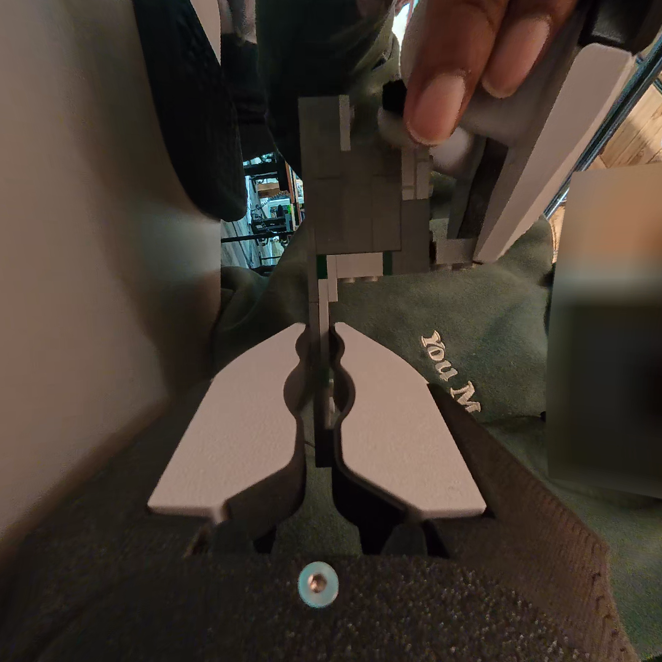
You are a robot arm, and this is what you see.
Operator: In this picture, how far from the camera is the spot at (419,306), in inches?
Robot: roughly 9.7in
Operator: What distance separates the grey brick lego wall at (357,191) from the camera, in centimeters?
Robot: roughly 11.6cm
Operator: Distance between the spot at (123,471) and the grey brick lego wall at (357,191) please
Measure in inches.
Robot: roughly 4.0in
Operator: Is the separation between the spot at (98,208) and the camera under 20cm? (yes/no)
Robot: yes
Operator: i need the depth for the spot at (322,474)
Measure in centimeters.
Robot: roughly 18.8cm
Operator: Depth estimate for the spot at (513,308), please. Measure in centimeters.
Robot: roughly 25.1cm
